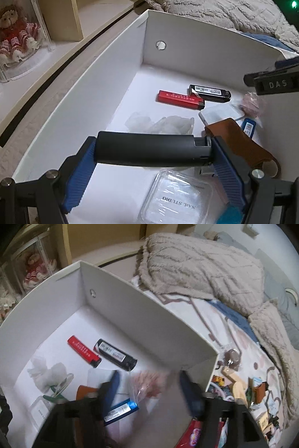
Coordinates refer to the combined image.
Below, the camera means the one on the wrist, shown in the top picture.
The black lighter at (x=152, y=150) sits 104 millimetres from the camera.
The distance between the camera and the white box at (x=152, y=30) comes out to 300 millimetres.
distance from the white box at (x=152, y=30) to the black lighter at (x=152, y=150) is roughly 247 millimetres
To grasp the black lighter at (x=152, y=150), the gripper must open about 21 millimetres.
